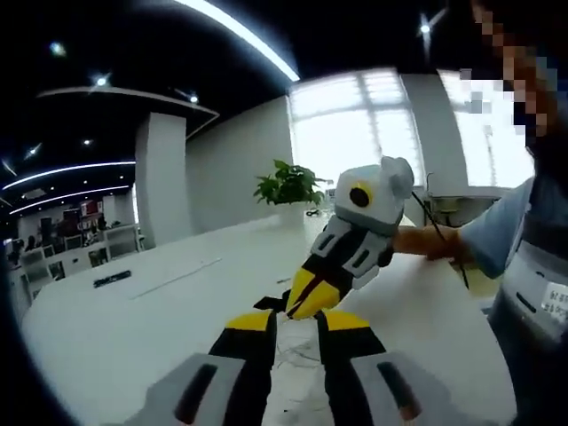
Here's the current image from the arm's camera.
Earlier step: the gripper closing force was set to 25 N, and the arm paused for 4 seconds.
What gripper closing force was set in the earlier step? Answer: The gripper closing force was set to 25 N.
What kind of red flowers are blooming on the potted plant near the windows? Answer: The potted plant shows green leaves, and no red flowers are visible on it.
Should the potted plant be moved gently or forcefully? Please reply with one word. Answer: Gently
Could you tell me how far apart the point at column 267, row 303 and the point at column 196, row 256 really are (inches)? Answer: 16.4 in
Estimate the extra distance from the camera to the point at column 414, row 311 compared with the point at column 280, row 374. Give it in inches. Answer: 2.6 in
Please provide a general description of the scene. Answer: A white table stands in an office-like room with a dark ceiling, bright strip lights and large windows. A gripper with yellow tips is in the foreground, and another robotic arm with a yellow tip reaches in from the right. A potted plant is on the far side, and a person's arm is visible at the right.
